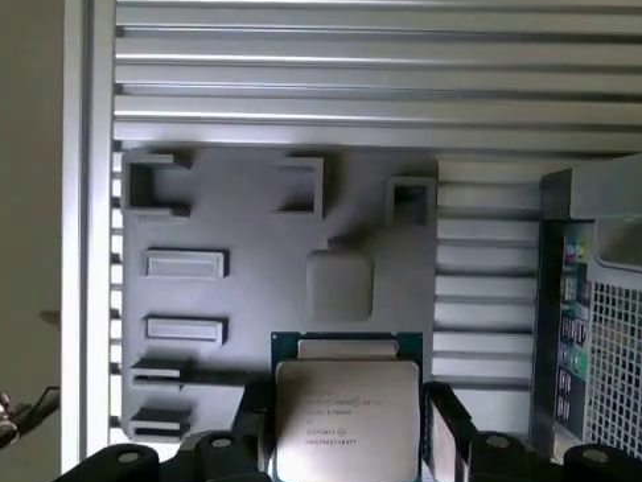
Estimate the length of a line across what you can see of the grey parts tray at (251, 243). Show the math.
Physical span ~ 21.3 cm
Edges: (123, 294), (433, 294)
Span in the image = 433 - 123 = 310 px
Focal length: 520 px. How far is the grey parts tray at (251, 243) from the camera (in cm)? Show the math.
Distance = focal length * physical span / span in the image = 520 * 21.3 / 310 = 35.7 cm
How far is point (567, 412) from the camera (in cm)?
32.2
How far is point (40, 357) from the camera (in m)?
1.19
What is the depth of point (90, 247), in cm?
37.1
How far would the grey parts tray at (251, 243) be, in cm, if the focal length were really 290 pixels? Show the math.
Distance = focal length * physical span / span in the image = 290 * 21.3 / 310 = 19.9 cm
